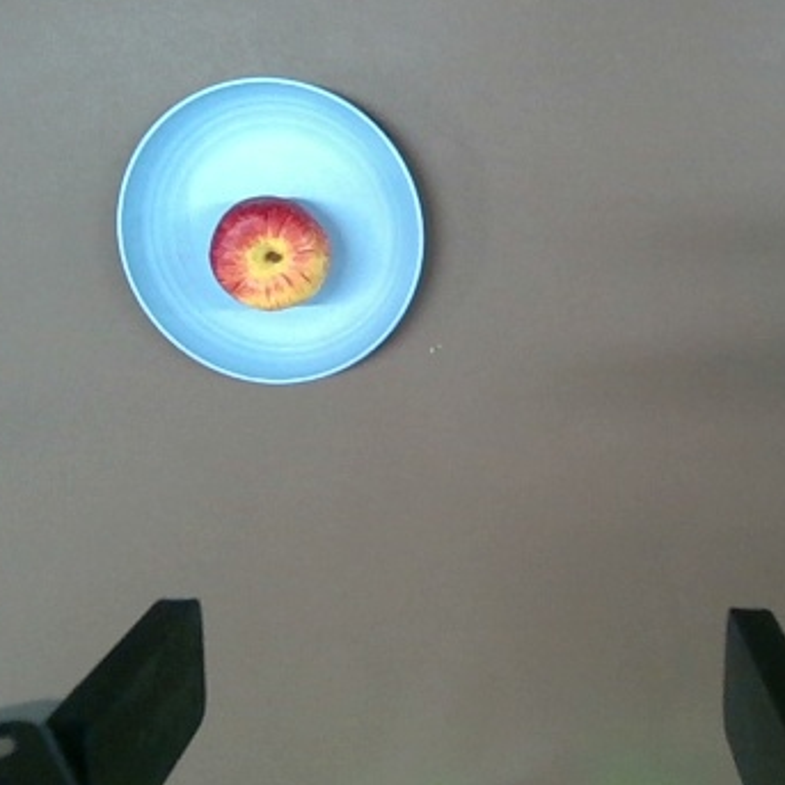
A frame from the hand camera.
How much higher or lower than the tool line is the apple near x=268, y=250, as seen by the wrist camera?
7.3 centimetres up
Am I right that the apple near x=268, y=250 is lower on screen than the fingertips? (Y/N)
N
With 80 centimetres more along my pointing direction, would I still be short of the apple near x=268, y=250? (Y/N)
N
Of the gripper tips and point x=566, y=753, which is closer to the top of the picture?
the gripper tips
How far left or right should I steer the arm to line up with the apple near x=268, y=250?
14.4 centimetres left
